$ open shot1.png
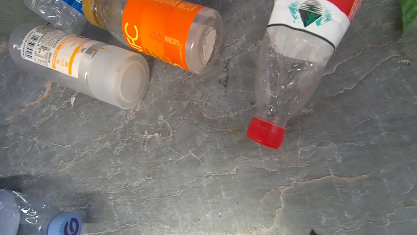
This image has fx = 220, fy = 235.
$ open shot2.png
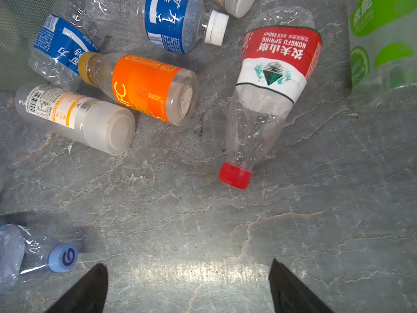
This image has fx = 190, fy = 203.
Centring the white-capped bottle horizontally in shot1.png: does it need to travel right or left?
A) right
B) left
A
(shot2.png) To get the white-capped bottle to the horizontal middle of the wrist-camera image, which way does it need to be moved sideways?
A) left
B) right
B
